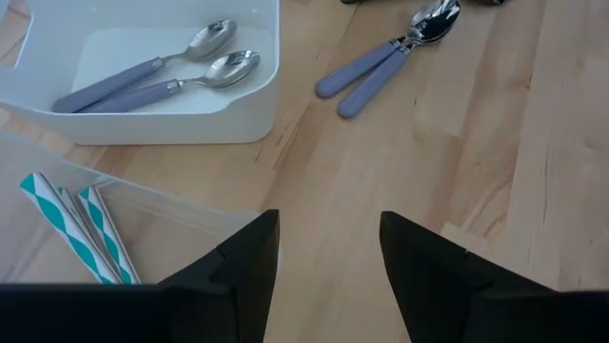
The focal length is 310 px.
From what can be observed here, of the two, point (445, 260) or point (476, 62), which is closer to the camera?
point (445, 260)

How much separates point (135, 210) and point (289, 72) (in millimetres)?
176

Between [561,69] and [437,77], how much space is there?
0.128 meters

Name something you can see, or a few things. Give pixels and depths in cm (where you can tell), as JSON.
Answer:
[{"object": "clear container", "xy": [141, 206]}, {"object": "white tray", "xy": [256, 103], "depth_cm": 20.4}]

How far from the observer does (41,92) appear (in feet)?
0.815

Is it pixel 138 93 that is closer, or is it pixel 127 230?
pixel 127 230

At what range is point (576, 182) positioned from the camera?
0.860ft

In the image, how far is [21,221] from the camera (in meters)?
0.234

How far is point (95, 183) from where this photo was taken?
24.7cm

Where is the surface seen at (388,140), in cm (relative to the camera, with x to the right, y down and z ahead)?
(7.2, -2.7, 27.0)

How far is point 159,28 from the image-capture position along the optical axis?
30.1cm

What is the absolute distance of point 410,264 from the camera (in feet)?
0.271

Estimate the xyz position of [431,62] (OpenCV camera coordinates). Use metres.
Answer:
(0.124, -0.106, 0.302)

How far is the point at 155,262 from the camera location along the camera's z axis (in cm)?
22.7

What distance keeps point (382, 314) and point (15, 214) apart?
28.4 centimetres

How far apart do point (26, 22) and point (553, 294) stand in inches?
16.96

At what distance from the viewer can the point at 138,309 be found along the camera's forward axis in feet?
0.113
